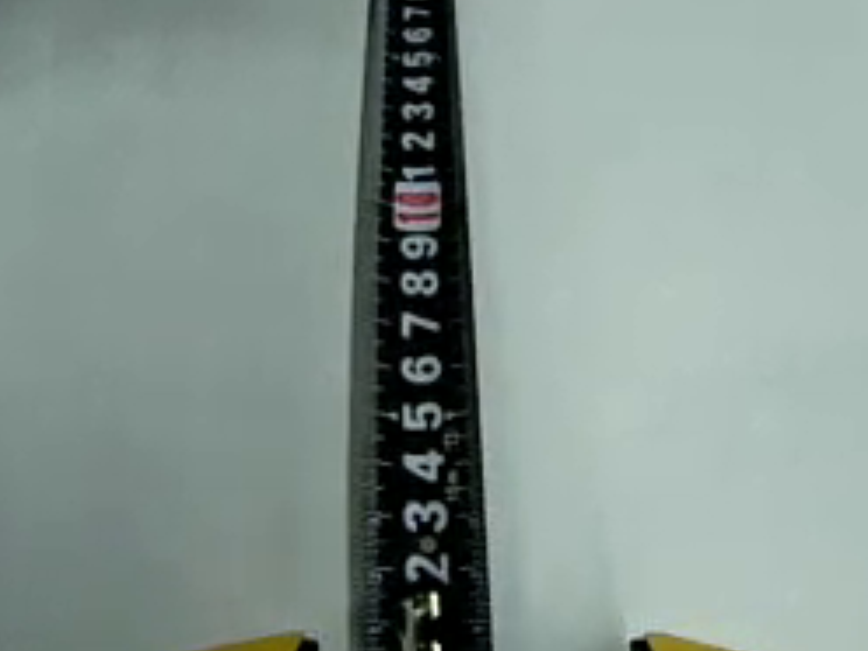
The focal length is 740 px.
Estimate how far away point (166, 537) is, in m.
0.14
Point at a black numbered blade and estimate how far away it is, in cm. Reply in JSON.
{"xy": [421, 530], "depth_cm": 13.5}
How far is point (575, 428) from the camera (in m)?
0.16
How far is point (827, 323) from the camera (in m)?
0.17
